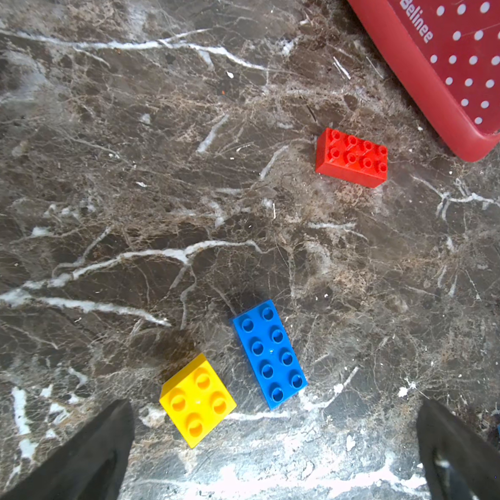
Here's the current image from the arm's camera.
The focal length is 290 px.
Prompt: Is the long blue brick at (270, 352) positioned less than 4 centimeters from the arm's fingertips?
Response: nope

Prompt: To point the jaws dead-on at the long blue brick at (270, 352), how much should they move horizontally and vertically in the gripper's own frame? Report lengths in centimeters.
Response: Shift 0.3 centimeters left and 5.8 centimeters down.

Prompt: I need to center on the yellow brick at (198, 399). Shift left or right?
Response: I'm going with left.

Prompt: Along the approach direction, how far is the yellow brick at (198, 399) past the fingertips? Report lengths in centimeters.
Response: Around 4.8 centimeters forward.

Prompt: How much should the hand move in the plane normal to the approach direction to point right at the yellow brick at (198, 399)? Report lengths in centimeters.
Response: Move 4.4 centimeters left and 5.4 centimeters down.

